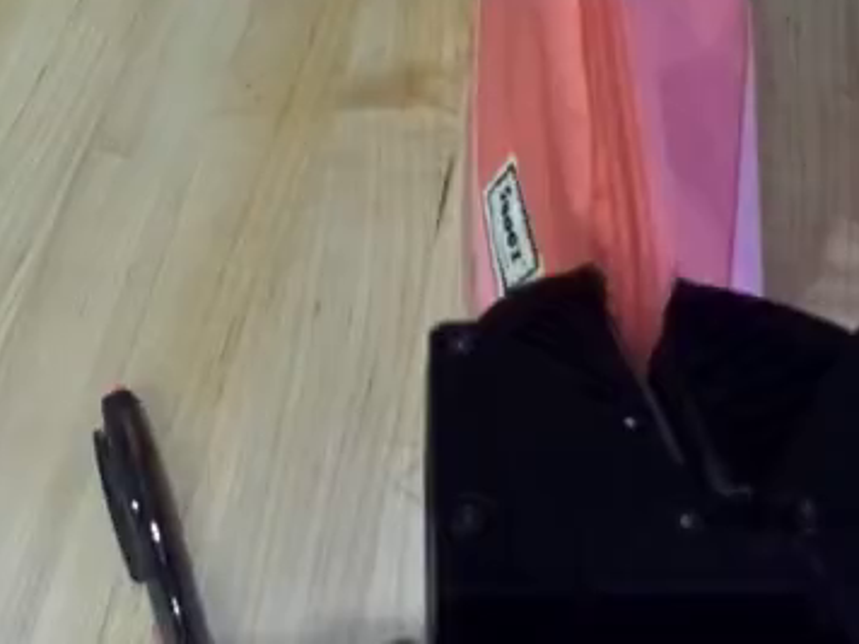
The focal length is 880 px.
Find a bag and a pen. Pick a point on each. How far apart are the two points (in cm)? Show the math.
Bag: at (616, 90), depth ≈ 20.2 cm
Pen: at (143, 514), depth ≈ 24.8 cm
Offset across the image ≈ 16.7 cm
Depth offset = 24.8 − 20.2 = 4.6 cm
Straight-line distance = √(offset across the image² + depth offset²) = √(16.7² + 4.6²) = 17.3 cm
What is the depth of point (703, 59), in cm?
22.5
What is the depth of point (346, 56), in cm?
33.3
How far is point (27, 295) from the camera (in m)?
0.30
